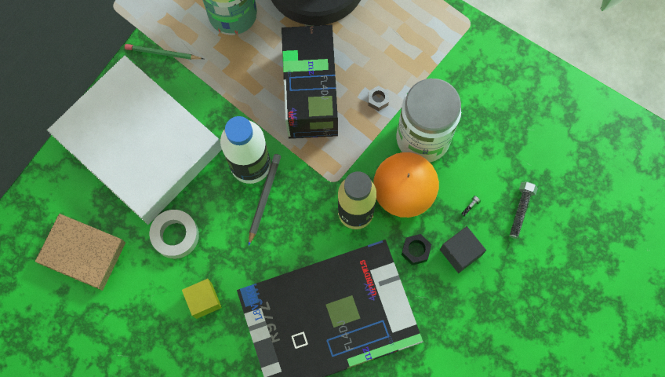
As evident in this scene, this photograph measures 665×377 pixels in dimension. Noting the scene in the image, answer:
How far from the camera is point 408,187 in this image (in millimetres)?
1009

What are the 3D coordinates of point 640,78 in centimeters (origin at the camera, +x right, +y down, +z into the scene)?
(67.5, -24.2, 190.1)

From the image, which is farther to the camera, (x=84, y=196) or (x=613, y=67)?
(x=613, y=67)

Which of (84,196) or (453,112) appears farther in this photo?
(84,196)

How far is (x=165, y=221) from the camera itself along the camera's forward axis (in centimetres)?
105.5

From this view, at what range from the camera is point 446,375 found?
3.356 ft

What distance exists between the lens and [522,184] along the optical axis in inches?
42.08

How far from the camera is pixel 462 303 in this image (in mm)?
1045

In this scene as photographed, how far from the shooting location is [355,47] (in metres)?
1.132

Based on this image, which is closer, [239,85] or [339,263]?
[339,263]

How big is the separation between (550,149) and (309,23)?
0.349 m

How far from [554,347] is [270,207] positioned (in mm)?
381

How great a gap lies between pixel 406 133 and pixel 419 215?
0.115m

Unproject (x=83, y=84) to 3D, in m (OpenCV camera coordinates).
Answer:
(-0.537, -0.224, 1.870)

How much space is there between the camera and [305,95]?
3.411 feet

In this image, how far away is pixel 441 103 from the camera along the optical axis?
981mm

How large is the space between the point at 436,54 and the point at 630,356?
44.3 centimetres

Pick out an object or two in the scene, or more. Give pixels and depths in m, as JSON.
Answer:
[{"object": "box", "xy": [81, 251], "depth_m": 1.043}]
